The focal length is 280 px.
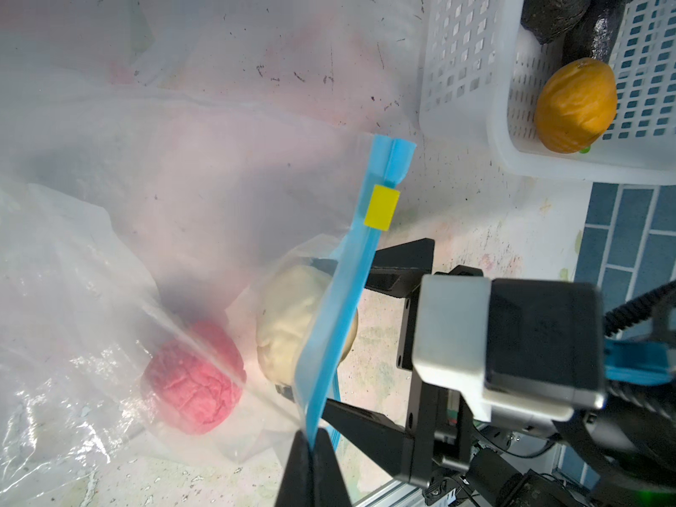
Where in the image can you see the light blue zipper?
[354,281]

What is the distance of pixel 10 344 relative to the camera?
0.158 metres

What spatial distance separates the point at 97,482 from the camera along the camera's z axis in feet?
0.647

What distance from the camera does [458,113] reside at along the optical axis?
229mm

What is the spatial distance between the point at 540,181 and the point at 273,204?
1.229 feet

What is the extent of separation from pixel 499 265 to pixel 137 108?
43.3 cm

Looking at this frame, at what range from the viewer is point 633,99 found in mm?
386

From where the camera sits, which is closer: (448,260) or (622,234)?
(448,260)

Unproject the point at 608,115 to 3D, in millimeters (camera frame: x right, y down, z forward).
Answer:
(263, -125, 323)

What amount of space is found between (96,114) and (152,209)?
59 millimetres

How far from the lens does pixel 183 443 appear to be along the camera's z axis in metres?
0.228

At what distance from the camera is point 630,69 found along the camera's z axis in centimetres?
38.6

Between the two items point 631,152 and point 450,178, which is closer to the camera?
point 450,178

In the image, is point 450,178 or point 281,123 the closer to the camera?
point 281,123

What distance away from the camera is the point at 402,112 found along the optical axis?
282 millimetres

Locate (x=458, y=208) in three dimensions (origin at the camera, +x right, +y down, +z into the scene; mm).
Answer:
(136, -46, 348)

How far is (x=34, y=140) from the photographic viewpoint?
153 mm

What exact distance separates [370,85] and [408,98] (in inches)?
1.69
